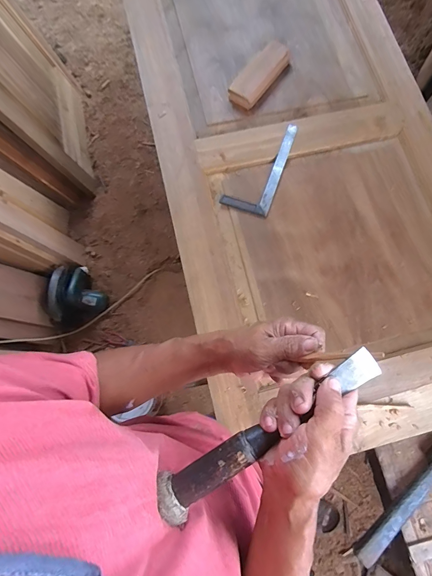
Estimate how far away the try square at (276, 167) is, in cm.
90.4
